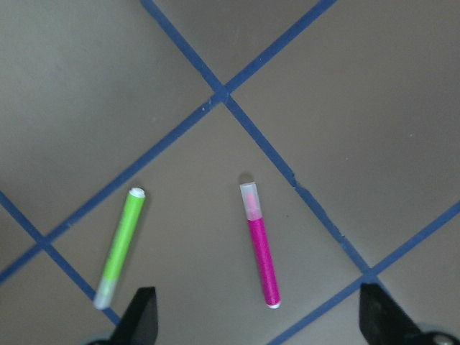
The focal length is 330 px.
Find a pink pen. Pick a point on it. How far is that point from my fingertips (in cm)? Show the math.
Where the fingertips would meet: pixel (256, 292), depth ≈ 16.0 cm
Pink pen: pixel (249, 195), depth ≈ 32.1 cm
Ahead = object depth − fingertip depth = 32.1 − 16.0 = 16.1 cm
Right of the fingertips ≈ 0.6 cm
Down from the fingertips ≈ -3.5 cm
Total distance = √(ahead² + right² + down²) = √(16.1² + 0.6² + (-3.5)²) = 16.5 cm
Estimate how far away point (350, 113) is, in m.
0.317
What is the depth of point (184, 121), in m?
0.322
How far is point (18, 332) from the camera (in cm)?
36.1
